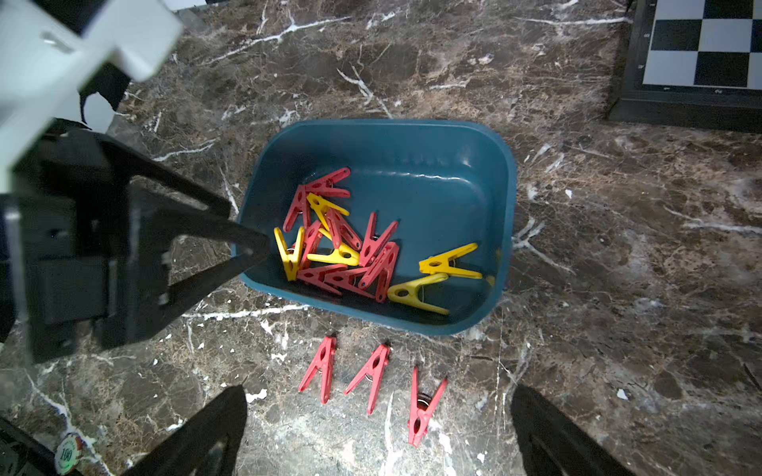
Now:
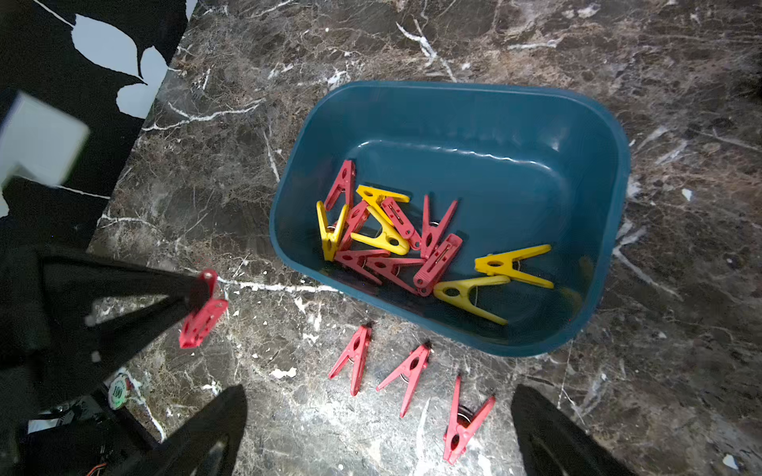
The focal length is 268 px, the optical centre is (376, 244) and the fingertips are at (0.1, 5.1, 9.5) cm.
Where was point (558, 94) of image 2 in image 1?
[466, 125]
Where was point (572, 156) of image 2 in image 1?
[483, 172]
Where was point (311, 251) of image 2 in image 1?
[275, 273]
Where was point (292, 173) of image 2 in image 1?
[250, 204]
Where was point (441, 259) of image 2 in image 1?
[389, 265]
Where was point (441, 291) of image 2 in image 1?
[394, 294]
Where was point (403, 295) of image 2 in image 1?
[362, 301]
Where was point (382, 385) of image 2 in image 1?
[349, 388]
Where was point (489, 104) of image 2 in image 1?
[415, 135]
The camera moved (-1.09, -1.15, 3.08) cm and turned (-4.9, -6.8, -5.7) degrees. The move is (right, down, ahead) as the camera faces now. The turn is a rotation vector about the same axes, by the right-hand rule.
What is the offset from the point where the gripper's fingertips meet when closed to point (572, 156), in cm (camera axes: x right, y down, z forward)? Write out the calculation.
Match in image 1: (483, 172)
Lens distortion: small
With the camera's turn undone = (483, 172) rotated by (4.9, 6.8, 5.7) degrees = (534, 155)
Shift in x = 534 - 572 = -38 px
Pixels from centre = 534 - 376 = 158 px
Depth = (focal length * move right - pixels from centre * move ahead) / shift = (268 * (-1.09) - 158 * 3.08) / (-38) = (-292.12 - 486.64) / (-38) = -778.76 / (-38) = 20.5 cm
Right of the camera ≈ 15.1 cm
Down from the camera ≈ -6.3 cm
Offset = (right, down, depth) - fingertips = (15.1, -6.3, 20.5) - (0.1, 5.1, 9.5) = (15.0, -11.4, 11.0) cm
Between the fingers? no
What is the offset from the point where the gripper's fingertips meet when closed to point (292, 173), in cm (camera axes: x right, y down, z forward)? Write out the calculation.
Match in image 1: (250, 204)
Lens distortion: small
With the camera's turn undone = (250, 204) rotated by (4.9, 6.8, 5.7) degrees = (291, 172)
Shift in x = 291 - 292 = -1 px, too small to triangulate
Depth by eye ≈ 24.9 cm
Right of the camera ≈ -7.8 cm
Down from the camera ≈ -6.2 cm
Offset = (right, down, depth) - fingertips = (-7.8, -6.2, 24.9) - (0.1, 5.1, 9.5) = (-7.9, -11.3, 15.4) cm
Between the fingers? no
